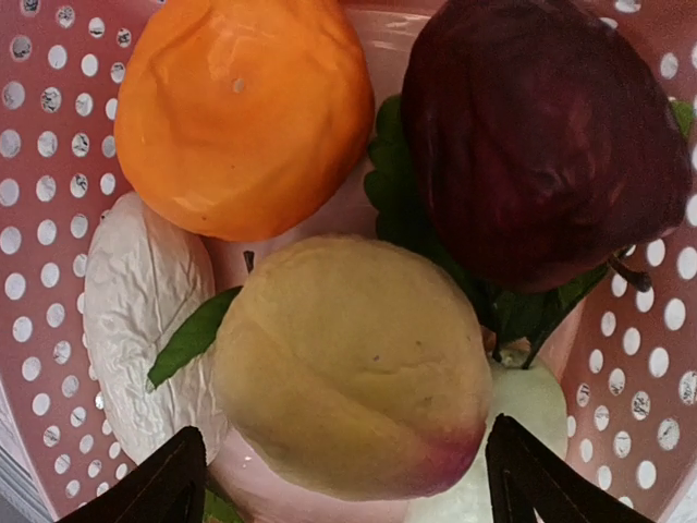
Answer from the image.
Q: If the orange ball and the yellow fruit @ (352, 376) swapped places, would the orange ball end up farther right in the picture?
A: yes
Q: Seen from the camera, in which direction would pushing the yellow fruit @ (352, 376) sideways first bring it nearer to the orange ball: left or right?
A: left
